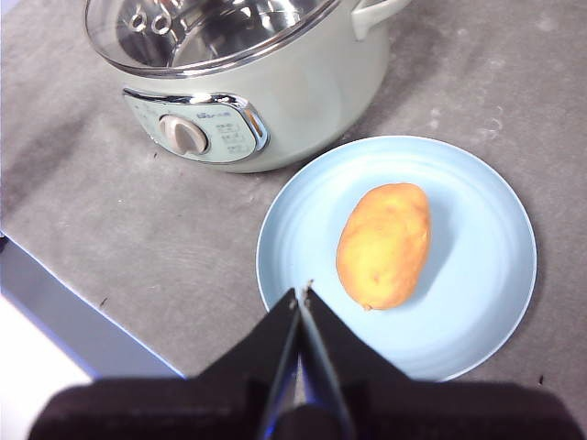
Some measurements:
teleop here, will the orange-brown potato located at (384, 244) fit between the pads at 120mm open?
yes
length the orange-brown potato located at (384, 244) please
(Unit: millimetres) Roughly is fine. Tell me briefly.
Estimated 88mm.
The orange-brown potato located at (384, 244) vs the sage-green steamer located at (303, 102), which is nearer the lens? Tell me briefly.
Closer: the orange-brown potato
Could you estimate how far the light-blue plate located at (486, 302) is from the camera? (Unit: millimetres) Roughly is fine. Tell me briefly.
About 289mm.
